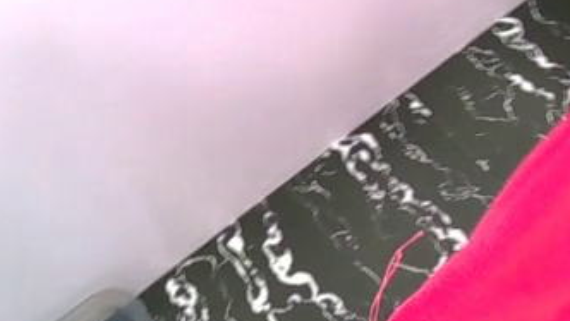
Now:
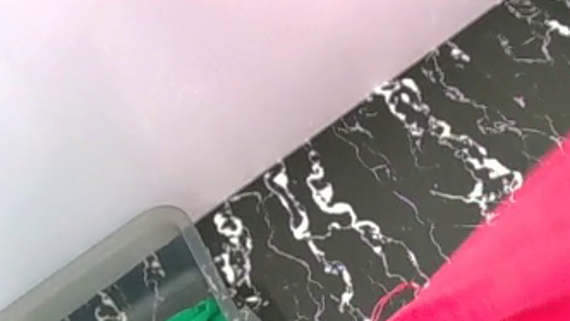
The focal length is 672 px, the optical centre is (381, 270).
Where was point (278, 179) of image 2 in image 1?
[233, 242]
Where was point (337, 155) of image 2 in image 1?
[295, 217]
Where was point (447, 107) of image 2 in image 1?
[408, 167]
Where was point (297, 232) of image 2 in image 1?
[256, 304]
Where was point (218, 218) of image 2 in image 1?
[171, 285]
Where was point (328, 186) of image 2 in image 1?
[287, 252]
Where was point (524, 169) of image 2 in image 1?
hidden
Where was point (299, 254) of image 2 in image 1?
out of view
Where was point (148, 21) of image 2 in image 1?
[88, 110]
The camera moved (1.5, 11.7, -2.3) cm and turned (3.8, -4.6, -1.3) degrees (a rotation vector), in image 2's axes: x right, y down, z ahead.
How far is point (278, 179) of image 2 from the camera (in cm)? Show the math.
Same point in image 1: (233, 242)
Lens distortion: small
Without the rotation = (233, 242) rotated by (-3.8, 4.6, 1.3) degrees = (289, 284)
Disparity in y = 284 − 179 = 105 px
Pixels from centre = 284 − 270 = 14 px
Depth = (focal length × move down − pixels from centre × move ahead) ÷ disparity = (672 × 11.7 − 14 × (-2.3)) ÷ 105 = (7862.4 − (-32.2)) ÷ 105 = 7894.6 ÷ 105 = 75.2 cm
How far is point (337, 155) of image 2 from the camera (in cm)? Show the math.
Same point in image 1: (295, 217)
Lens distortion: small
Without the rotation = (295, 217) rotated by (-3.8, 4.6, 1.3) degrees = (350, 261)
Disparity in y = 261 − 155 = 106 px
Pixels from centre = 261 − 270 = -9 px
Depth = (focal length × move down − pixels from centre × move ahead) ÷ disparity = (672 × 11.7 − (-9) × (-2.3)) ÷ 106 = (7862.4 − 20.7) ÷ 106 = 7841.7 ÷ 106 = 74.0 cm
